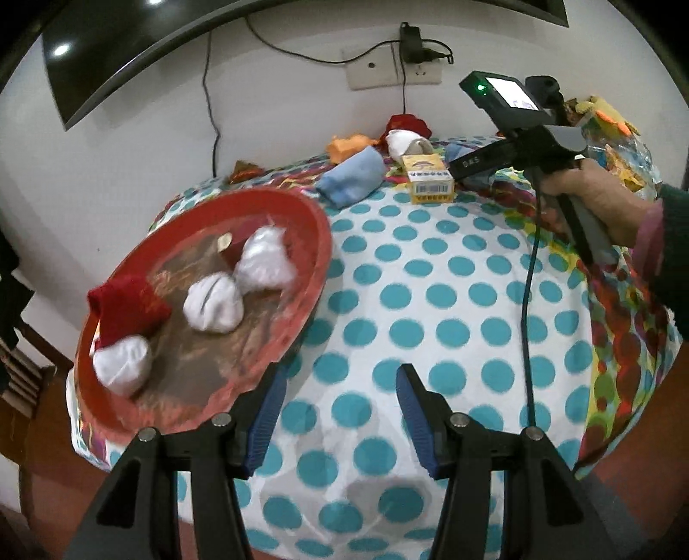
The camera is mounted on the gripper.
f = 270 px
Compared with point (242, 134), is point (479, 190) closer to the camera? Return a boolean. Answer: True
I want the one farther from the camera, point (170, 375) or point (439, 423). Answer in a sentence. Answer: Point (170, 375) is the more distant one.
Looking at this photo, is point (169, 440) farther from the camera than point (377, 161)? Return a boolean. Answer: False
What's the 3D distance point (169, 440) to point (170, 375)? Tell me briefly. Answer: About 157 millimeters.
